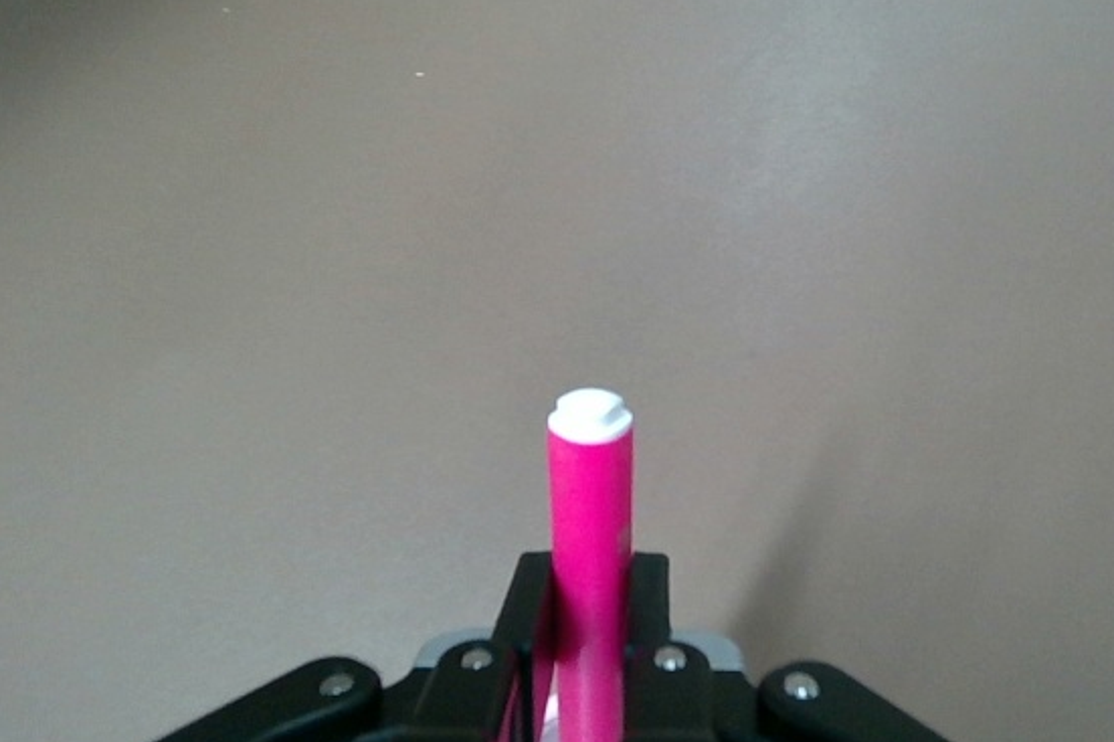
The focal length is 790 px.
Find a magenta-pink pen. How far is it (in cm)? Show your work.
Position in the image: (591, 425)
Edges: (559, 594), (625, 594)
Span in the image = 625 - 559 = 66 px
True span ~ 1.2 cm
Depth = focal length * true span / span in the image = 790 * 1.2 / 66 = 14.4 cm
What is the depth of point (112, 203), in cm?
39.5
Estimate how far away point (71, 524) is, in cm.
32.2
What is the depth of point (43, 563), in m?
0.32
